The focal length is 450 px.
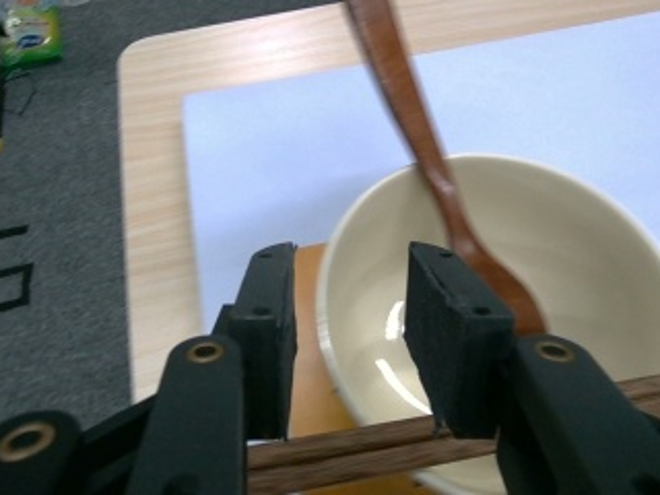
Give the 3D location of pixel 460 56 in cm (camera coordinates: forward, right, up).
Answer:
(29.4, 8.5, 12.4)

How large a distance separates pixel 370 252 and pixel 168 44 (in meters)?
0.26

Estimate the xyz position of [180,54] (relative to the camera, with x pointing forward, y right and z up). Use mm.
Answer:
(325, -111, 142)

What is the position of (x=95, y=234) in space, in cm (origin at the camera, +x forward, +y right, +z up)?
(96.4, -51.6, 3.0)

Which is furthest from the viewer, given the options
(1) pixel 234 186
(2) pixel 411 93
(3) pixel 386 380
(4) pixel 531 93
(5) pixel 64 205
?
(5) pixel 64 205

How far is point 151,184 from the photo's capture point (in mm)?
274

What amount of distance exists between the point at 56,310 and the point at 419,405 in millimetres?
917

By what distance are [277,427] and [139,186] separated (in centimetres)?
23.4

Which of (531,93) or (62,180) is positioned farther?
(62,180)

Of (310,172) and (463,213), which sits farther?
(310,172)

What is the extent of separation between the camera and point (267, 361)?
7.5 cm

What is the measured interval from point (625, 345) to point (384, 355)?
0.293ft

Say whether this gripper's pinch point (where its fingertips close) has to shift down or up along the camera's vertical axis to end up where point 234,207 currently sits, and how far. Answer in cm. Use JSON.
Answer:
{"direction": "up", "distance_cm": 3.0}

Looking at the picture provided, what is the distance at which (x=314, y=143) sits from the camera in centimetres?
26.3

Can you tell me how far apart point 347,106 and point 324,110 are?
0.047ft

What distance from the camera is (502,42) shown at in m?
0.30

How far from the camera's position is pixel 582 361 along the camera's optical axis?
6.8 centimetres

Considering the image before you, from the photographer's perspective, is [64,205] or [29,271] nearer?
[29,271]

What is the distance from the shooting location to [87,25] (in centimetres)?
127.7

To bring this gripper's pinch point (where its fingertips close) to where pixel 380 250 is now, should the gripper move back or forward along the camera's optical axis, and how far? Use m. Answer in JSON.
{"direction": "forward", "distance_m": 0.073}

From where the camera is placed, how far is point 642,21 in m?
0.31

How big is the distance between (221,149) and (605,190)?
0.22 meters

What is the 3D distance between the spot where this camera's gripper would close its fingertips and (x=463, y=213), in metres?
0.07

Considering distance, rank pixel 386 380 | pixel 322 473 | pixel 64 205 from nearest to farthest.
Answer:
pixel 322 473 → pixel 386 380 → pixel 64 205

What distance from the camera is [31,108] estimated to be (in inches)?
44.47

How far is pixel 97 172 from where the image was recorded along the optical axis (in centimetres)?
103.8

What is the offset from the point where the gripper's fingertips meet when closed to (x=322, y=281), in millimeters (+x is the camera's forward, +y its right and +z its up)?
(38, -8, -4)
